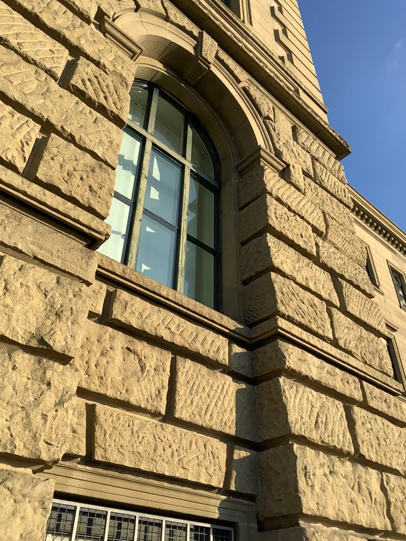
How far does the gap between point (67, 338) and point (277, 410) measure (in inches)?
70.4

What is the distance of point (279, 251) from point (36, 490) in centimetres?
309

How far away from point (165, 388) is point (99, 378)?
0.50m

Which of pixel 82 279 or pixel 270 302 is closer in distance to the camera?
pixel 82 279

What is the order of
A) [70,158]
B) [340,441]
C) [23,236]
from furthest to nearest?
1. [340,441]
2. [70,158]
3. [23,236]

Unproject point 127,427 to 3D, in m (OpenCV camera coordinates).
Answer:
(-0.45, 0.97, 2.69)

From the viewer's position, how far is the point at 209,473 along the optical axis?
297 centimetres

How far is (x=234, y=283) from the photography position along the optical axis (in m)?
4.35

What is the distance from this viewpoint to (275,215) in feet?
15.3

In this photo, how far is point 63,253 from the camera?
2594 mm

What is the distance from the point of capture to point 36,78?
3.05 m

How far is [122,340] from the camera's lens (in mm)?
2961

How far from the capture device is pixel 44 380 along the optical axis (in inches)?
82.1

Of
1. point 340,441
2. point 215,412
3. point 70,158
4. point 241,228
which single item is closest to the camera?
point 70,158

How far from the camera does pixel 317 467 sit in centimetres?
318

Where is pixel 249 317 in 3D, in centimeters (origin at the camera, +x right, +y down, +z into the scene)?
(41, 45, 394)

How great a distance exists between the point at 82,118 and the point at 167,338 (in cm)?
169

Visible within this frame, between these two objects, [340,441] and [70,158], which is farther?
[340,441]

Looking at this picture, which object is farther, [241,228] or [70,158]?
[241,228]

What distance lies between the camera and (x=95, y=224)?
284 cm

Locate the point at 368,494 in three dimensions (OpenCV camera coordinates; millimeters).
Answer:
(1239, 1715, 3361)

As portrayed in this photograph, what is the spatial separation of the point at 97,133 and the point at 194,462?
2383 mm

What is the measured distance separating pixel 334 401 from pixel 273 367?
68 centimetres
